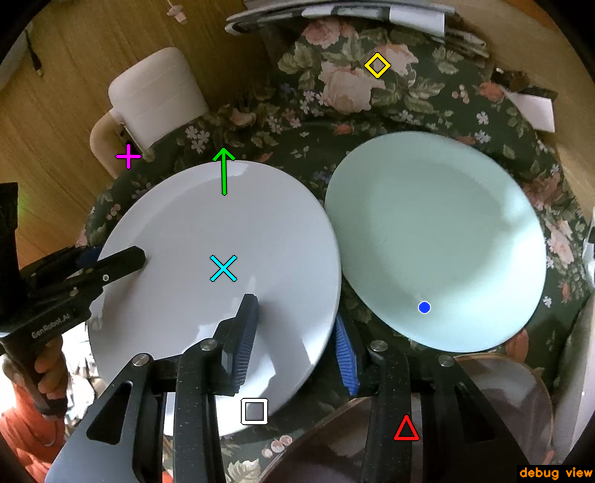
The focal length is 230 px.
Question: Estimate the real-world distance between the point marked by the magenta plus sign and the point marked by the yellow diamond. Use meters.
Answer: 0.251 m.

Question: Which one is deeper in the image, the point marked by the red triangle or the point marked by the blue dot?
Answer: The point marked by the blue dot.

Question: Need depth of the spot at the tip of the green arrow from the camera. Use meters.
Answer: 0.207 m.

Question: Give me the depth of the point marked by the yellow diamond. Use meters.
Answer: 0.132 m.

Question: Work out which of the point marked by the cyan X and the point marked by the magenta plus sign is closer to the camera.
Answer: The point marked by the cyan X.

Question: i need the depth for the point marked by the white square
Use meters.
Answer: 0.084 m.

